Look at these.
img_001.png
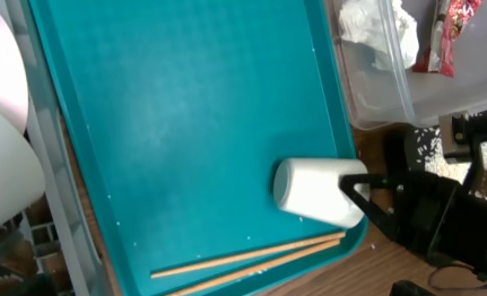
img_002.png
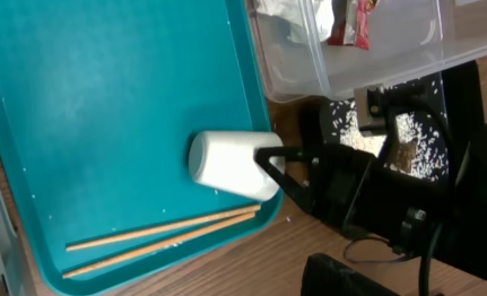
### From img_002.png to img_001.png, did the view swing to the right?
no

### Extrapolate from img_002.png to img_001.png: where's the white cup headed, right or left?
right

